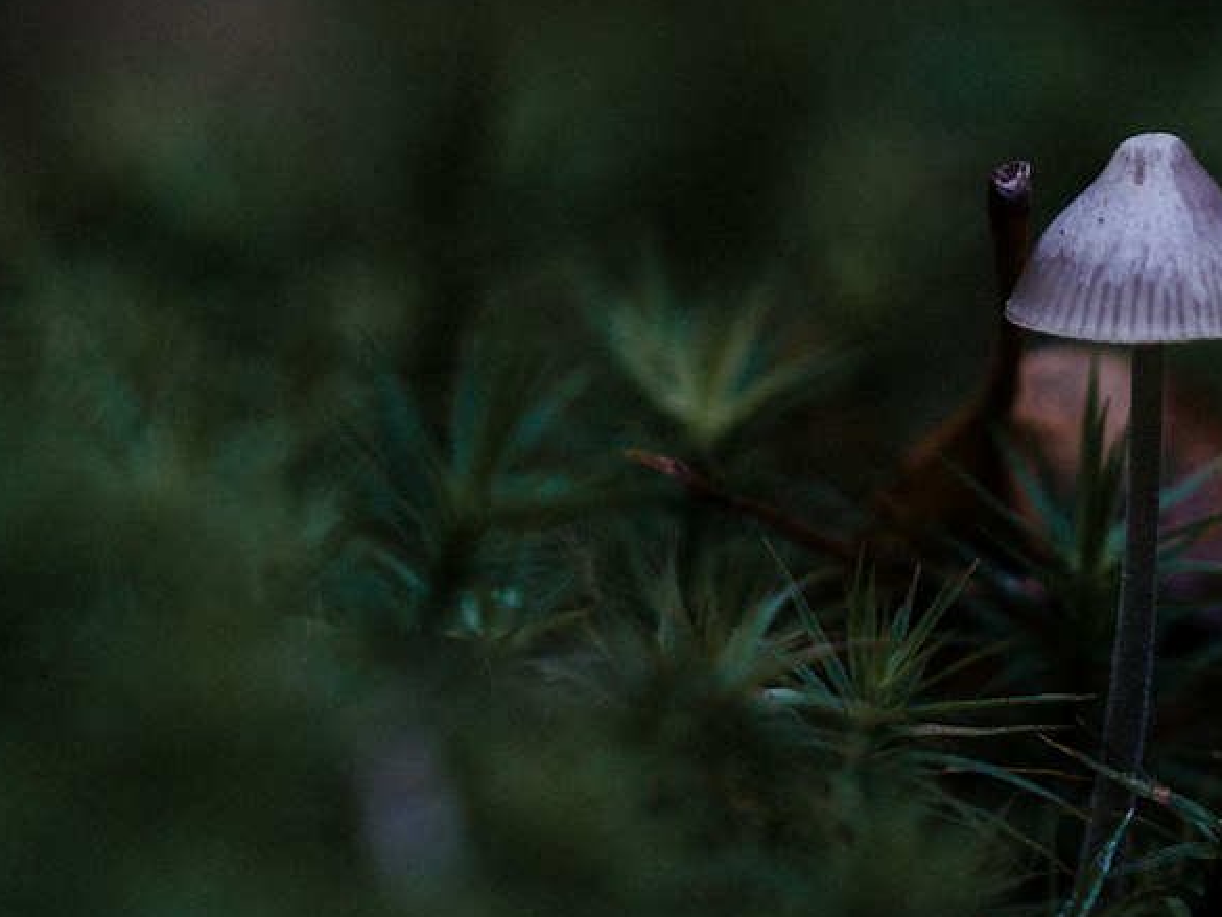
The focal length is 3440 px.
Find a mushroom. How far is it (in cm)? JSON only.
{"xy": [1139, 308], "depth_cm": 22.2}
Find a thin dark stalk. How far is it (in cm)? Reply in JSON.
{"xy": [1131, 604], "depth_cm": 22.7}
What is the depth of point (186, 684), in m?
0.179
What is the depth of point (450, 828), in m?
0.184
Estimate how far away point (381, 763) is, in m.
0.187
